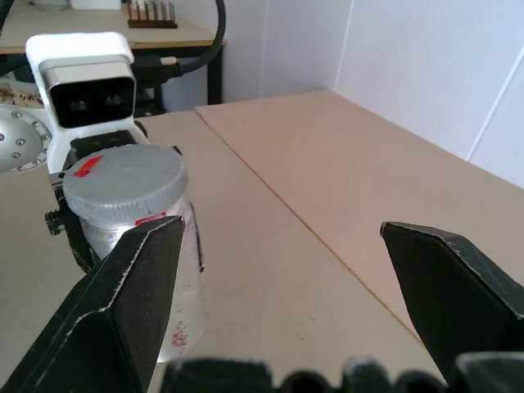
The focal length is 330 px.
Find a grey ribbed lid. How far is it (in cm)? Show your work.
Pixel: (135, 182)
Edge pixels: (64, 196), (185, 172)
Apparent size = √((185 − 64)² + (196 − 172)²) = 123 px
Physical size ≈ 4.9 cm
Depth = focal length × physical size / apparent size = 330 × 4.9 / 123 = 13.1 cm
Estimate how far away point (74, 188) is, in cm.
13.0
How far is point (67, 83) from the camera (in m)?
0.147
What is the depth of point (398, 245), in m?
0.093
